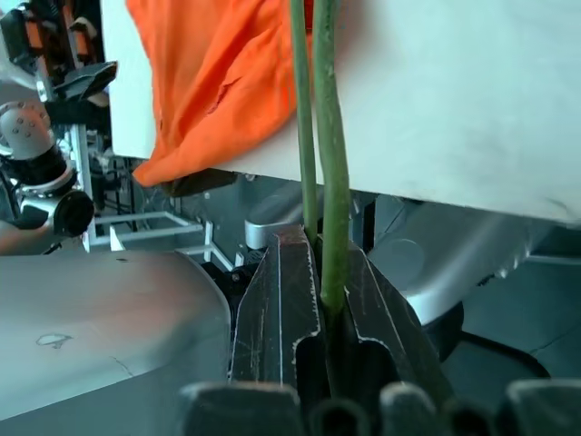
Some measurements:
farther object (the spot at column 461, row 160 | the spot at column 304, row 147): spot at column 461, row 160
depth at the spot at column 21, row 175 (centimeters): 41.6
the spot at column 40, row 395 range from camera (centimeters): 19.9
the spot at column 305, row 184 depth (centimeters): 8.9
